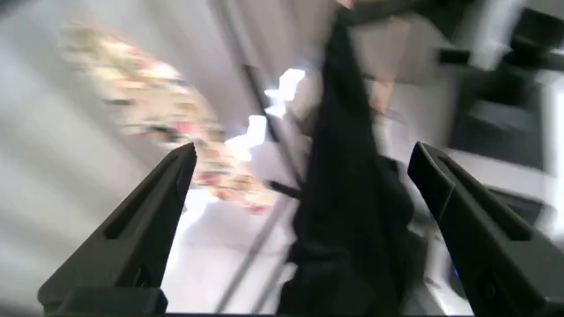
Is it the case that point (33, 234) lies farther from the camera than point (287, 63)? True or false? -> False
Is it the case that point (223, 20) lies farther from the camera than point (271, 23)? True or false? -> False
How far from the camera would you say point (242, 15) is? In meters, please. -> 1.37 m
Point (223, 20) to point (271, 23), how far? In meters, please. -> 0.36 m
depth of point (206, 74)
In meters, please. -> 1.28 m
